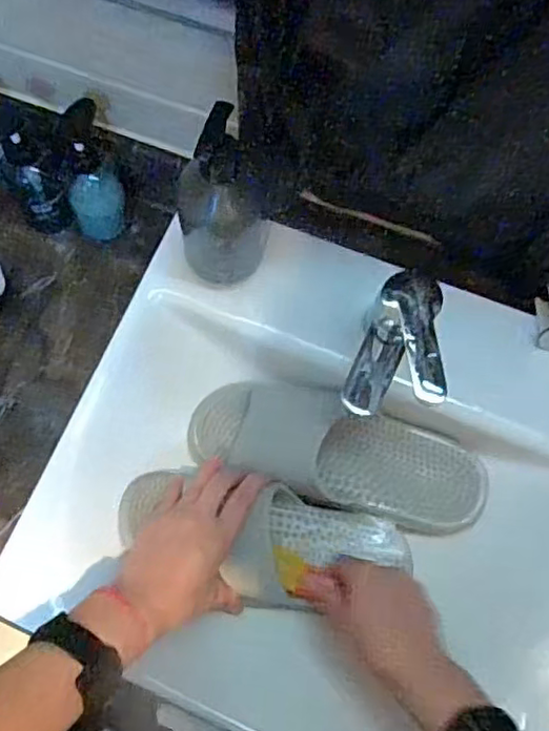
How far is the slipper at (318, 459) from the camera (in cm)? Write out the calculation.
Edges: (197, 406), (486, 500)
Actual size across the view ≈ 27.1 cm
Size in pixels = √((486 − 197)² + (500 − 406)²) = 304 px
Focal length ≈ 650 px
Distance = focal length × actual size ÷ size in pixels = 650 × 27.1 ÷ 304 = 57.9 cm
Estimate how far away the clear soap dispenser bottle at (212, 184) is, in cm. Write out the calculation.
Edges: (210, 110), (257, 268)
Actual size across the view ≈ 13.2 cm
Size in pixels = √((257 − 210)² + (268 − 110)²) = 165 px
Distance = focal length × actual size ÷ size in pixels = 650 × 13.2 ÷ 165 = 52.0 cm
